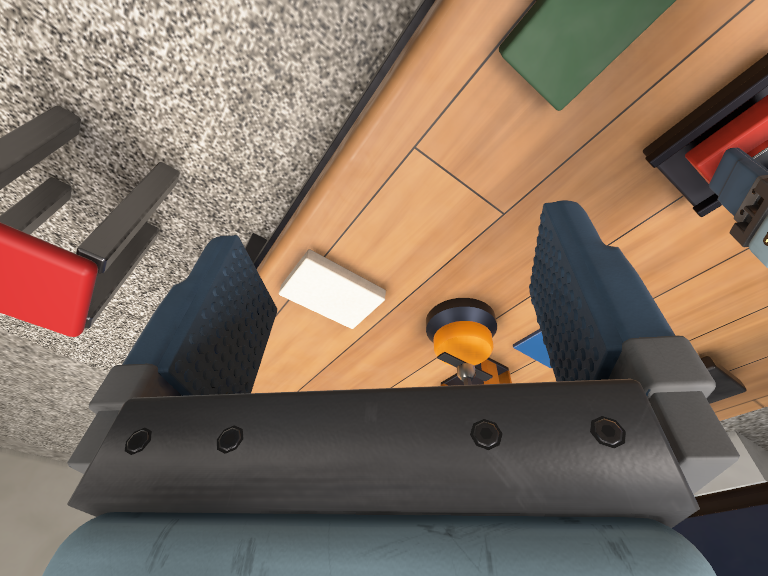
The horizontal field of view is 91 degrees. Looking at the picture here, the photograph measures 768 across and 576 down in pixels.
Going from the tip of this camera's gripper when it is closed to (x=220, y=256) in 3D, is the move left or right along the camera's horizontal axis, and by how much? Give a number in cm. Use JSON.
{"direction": "left", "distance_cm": 5.2}

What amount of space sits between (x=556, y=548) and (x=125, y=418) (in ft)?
0.247

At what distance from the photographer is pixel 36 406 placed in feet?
8.727

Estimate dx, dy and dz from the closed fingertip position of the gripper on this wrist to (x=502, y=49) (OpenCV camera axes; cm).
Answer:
(9.9, -19.6, 19.5)

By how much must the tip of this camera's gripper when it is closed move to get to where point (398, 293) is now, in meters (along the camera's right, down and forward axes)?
(0.020, 0.017, 0.440)

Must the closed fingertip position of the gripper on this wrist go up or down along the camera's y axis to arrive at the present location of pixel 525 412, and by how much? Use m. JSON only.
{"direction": "down", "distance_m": 0.028}

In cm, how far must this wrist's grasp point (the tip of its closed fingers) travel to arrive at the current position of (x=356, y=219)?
35.9

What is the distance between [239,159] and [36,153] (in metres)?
0.523

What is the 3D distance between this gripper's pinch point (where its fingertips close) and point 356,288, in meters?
0.408

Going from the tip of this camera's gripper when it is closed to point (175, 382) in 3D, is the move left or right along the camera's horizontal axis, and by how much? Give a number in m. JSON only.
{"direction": "left", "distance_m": 0.053}

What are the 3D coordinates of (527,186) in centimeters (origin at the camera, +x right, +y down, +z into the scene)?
(16.4, -11.6, 43.5)

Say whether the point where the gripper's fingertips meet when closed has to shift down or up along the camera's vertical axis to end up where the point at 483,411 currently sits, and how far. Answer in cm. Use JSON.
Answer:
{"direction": "down", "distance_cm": 2.9}

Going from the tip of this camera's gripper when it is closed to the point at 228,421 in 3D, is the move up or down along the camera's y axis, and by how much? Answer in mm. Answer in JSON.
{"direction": "down", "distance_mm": 32}

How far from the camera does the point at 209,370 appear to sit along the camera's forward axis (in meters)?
0.103

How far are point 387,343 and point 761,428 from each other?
3024mm

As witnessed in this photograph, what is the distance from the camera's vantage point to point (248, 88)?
109.4 cm

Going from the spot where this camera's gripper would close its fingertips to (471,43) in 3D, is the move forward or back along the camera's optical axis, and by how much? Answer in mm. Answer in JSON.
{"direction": "forward", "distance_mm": 207}

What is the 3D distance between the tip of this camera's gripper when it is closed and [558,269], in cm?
5.4

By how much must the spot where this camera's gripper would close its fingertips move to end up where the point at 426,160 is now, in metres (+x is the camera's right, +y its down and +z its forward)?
(0.044, -0.132, 0.288)

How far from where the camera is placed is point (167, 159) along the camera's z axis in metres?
1.265
